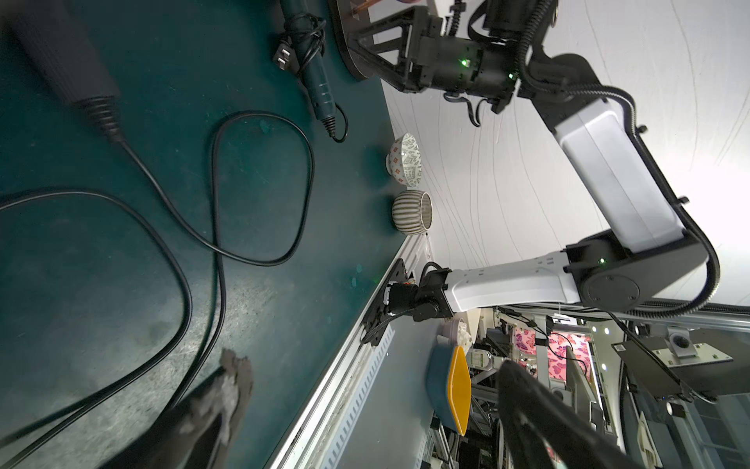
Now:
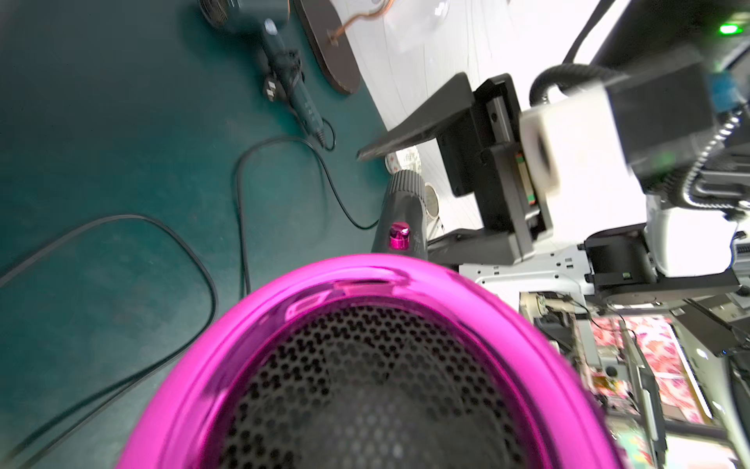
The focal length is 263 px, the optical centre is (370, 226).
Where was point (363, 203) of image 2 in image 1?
[356, 201]
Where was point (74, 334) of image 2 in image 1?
out of view
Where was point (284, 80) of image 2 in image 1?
[301, 50]
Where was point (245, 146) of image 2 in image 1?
[246, 121]
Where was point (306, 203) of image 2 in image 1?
[304, 198]
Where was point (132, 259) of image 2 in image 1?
[84, 251]
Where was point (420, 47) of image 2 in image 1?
hidden
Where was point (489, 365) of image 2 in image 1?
moved
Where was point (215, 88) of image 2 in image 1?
[217, 40]
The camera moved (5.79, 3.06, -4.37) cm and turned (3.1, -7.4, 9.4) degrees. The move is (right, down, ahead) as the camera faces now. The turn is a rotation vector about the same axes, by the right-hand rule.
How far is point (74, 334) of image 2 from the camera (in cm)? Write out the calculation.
Same point in image 1: out of view, so can't triangulate
Depth ~ 22.4 cm
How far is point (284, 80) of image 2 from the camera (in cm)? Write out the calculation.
Same point in image 1: (301, 50)
Lens distortion: small, but non-square pixels can throw off triangulation
Depth ~ 41.5 cm
